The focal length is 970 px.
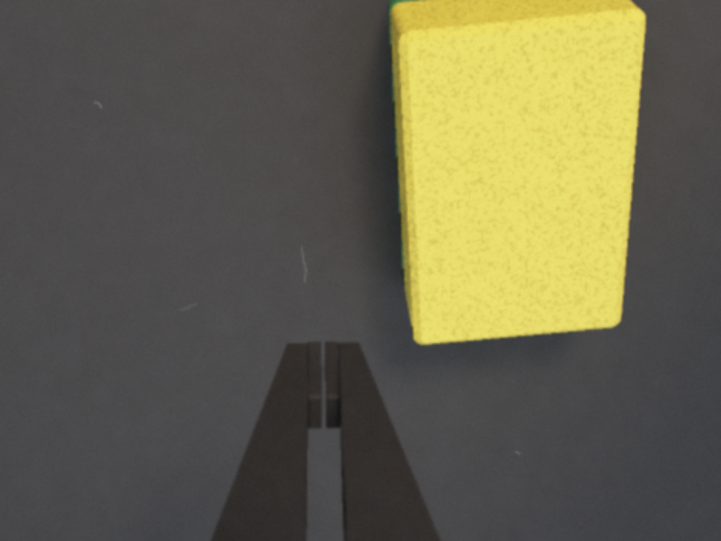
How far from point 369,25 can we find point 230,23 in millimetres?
39

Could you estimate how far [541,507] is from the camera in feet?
1.211

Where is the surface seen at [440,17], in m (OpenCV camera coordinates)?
(0.020, -0.063, 0.248)

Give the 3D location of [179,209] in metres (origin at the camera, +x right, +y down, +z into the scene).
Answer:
(-0.055, -0.019, 0.298)

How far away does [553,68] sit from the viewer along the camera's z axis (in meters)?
0.246

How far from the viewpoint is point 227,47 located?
0.899 ft

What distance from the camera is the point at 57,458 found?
0.344 metres

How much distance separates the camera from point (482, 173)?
0.849 feet

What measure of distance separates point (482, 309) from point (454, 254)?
2.1cm

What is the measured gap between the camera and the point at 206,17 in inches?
10.61

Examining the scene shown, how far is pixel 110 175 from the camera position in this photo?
0.291 metres

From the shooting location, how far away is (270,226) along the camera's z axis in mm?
303
